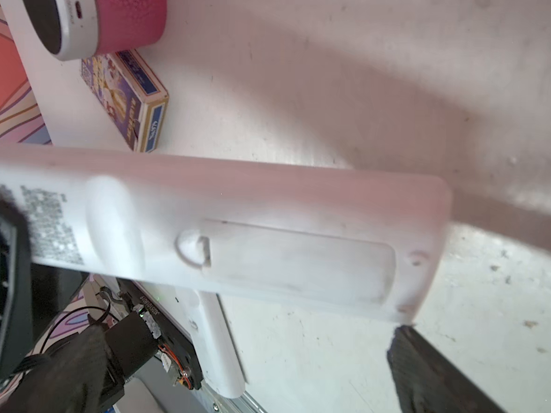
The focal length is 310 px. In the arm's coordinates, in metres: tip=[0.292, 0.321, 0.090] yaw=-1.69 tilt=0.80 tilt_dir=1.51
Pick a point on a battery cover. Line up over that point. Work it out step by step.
Battery cover: at (296, 260)
Where the gripper would land: (362, 226)
Gap right in the picture ≈ 0.003 m
Gap up in the picture ≈ 0.020 m, after correcting for the viewing angle (in raw pixels, the point is below the landing spot)
Picture right, in the arm's axes = (cos(yaw), sin(yaw)) = (cos(-1.69), sin(-1.69)) = (-0.119, -0.993)
Picture up, in the arm's axes = (-sin(yaw), cos(yaw)) = (0.993, -0.119)
Move = gap right × picture right + gap up × picture up = 0.003 × (-0.119, -0.993) + 0.020 × (0.993, -0.119) = (0.020, -0.005) m
New position = tip + move = (0.292, 0.321) + (0.020, -0.005) = (0.312, 0.316) m
Length of the move = √(0.020² + (-0.005)²) = 0.021 m
Already lined up (within 0.02 m)? 0.021 ≥ 0.02, so no
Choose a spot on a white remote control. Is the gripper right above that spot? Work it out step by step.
White remote control: at (186, 225)
Where the gripper would land: (362, 226)
Gap right in the picture ≈ -0.029 m
Gap up in the picture ≈ 0.025 m
Picture right, in the arm's axes = (cos(yaw), sin(yaw)) = (cos(-1.69), sin(-1.69)) = (-0.119, -0.993)
Picture up, in the arm's axes = (-sin(yaw), cos(yaw)) = (0.993, -0.119)
Move = gap right × picture right + gap up × picture up = -0.029 × (-0.119, -0.993) + 0.025 × (0.993, -0.119) = (0.028, 0.026) m
New position = tip + move = (0.292, 0.321) + (0.028, 0.026) = (0.320, 0.347) m
Length of the move = √(0.028² + 0.026²) = 0.038 m
Lined up (within 0.02 m)? 0.038 ≥ 0.02, so no
